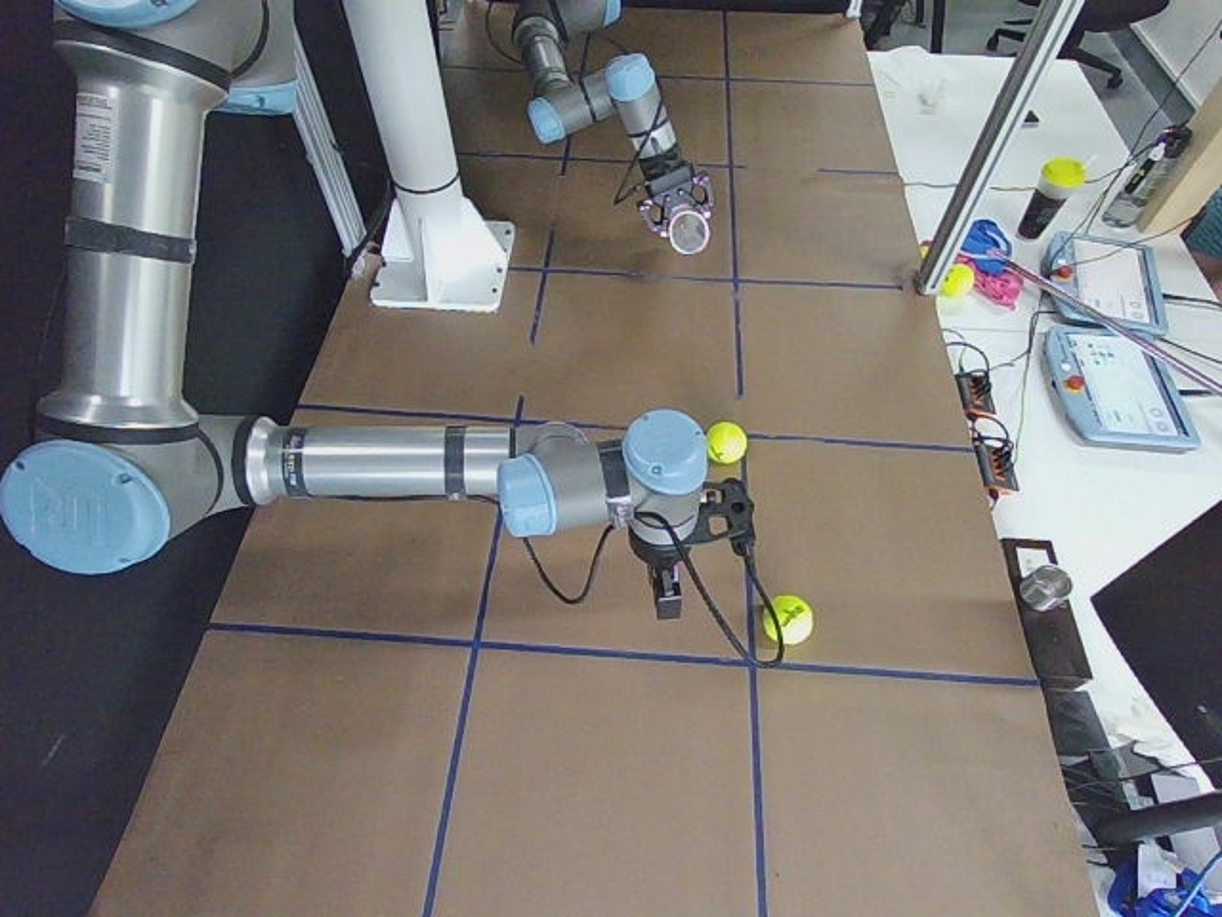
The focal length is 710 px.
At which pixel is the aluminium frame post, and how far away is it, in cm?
(1049, 31), 101.9 cm
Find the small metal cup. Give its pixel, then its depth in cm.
(1043, 589), 107.6 cm
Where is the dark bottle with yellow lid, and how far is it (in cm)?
(1058, 176), 156.2 cm
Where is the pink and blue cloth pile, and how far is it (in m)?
(988, 247), 1.641 m
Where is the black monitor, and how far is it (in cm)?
(1167, 608), 87.8 cm
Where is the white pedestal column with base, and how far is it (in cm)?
(438, 253), 137.2 cm
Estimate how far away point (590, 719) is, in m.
0.960
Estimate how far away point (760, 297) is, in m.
1.438
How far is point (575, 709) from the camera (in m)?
0.968
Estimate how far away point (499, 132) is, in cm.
177.2
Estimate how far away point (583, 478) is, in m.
0.633
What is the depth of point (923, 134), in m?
1.952
